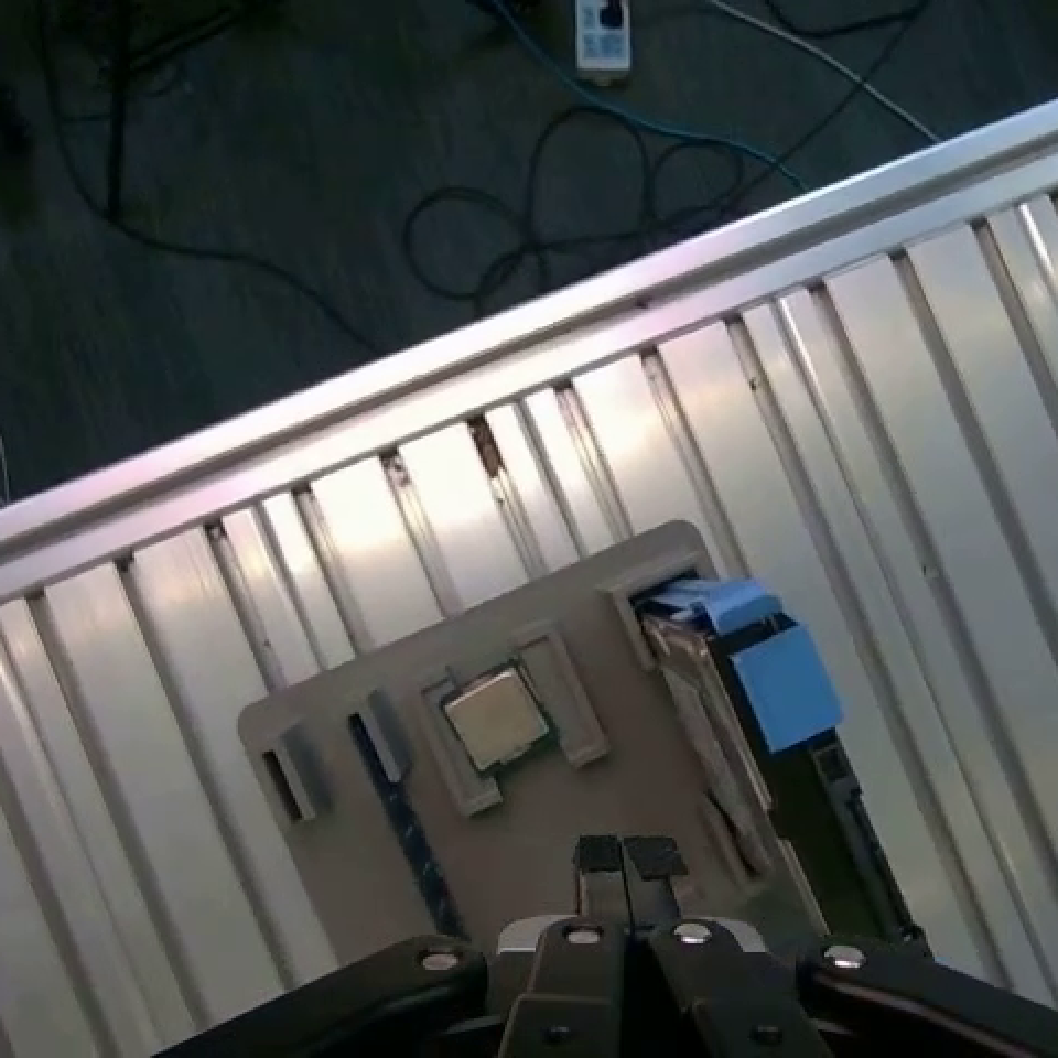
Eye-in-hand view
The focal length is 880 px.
When you look at this picture and think about how far things are from the camera, which would you say is nearer, the power strip seen at <611, 54> or the small square silver processor chip?
small square silver processor chip
Determine whether the small square silver processor chip is narrower than 10 millimeters.
nope
